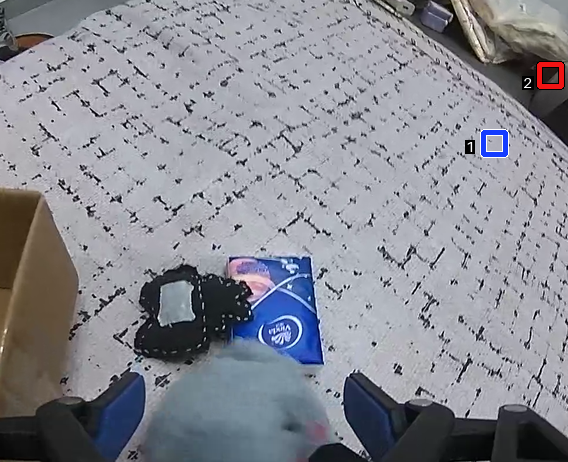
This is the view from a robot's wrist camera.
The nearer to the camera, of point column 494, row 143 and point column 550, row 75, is point column 494, row 143.
